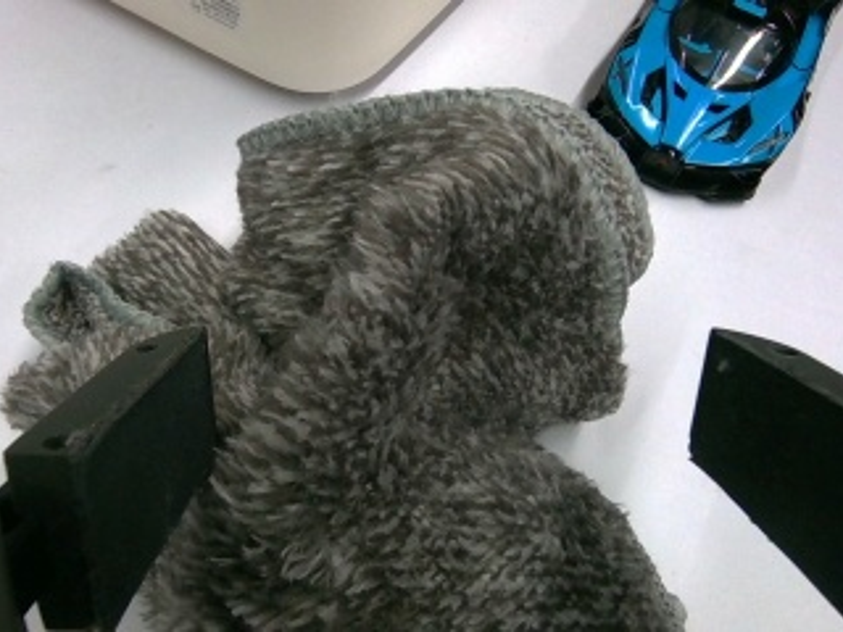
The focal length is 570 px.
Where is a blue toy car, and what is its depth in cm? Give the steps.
Pixel: (699, 104)
Opposite edges: (619, 49), (801, 111)
Span in the image = √((801 − 619)² + (111 − 49)²) = 192 px
Real span ≈ 6.5 cm
Depth = focal length × real span / span in the image = 570 × 6.5 / 192 = 19.3 cm
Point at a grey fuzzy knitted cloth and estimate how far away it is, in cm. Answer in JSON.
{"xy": [409, 304], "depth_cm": 8.0}
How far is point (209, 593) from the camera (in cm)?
7.7
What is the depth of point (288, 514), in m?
0.071
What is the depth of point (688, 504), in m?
0.154
